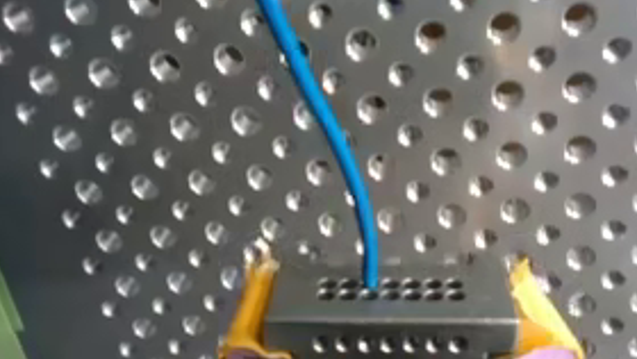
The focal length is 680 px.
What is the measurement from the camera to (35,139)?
0.763 ft

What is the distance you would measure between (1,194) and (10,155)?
1.7 centimetres

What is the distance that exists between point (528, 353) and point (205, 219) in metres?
0.148

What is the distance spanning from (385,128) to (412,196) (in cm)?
2.6

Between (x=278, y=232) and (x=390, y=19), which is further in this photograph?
(x=278, y=232)

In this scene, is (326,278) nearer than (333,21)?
Yes

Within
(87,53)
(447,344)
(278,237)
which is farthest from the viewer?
(278,237)

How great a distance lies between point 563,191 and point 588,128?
22 mm

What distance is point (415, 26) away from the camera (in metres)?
0.192

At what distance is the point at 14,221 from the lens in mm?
251

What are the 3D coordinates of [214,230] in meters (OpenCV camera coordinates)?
(-0.036, 0.018, 0.241)

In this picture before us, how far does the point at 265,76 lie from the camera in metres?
0.208

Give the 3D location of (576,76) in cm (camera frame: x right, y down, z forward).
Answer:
(7.5, -3.0, 19.5)

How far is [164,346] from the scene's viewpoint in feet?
0.883

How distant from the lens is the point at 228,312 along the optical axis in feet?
0.839

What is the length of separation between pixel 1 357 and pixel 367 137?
0.598ft

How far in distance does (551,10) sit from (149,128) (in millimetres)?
127

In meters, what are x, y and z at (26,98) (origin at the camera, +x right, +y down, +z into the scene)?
(-0.091, -0.025, 0.226)

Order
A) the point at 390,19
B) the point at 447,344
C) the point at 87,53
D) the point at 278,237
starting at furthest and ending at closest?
the point at 278,237
the point at 87,53
the point at 390,19
the point at 447,344

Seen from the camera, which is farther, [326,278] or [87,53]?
[87,53]

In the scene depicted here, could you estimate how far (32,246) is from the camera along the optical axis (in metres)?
0.255

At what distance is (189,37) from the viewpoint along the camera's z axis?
0.683ft

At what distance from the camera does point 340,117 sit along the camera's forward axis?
0.210 meters
